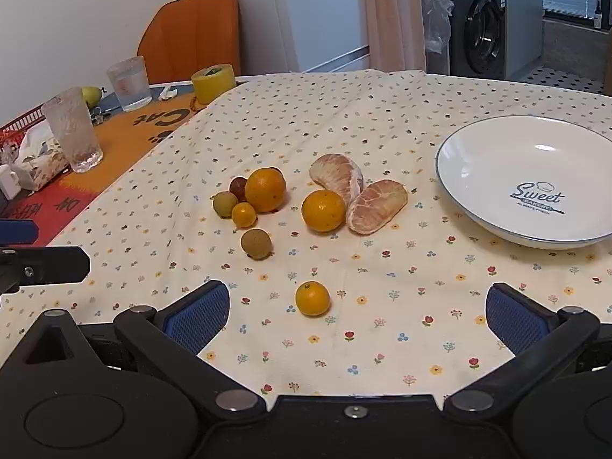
Input: Report the depth value at the yellow tape roll near x=211, y=82. In m, please.
Output: 0.67 m.
Input: How far into the scene is the small orange near x=324, y=208, counting from the camera? In m, please.
Output: 0.35 m.
Input: closest to cam between the white plate near x=539, y=181 and the cream cloth near x=402, y=327?
Output: The cream cloth.
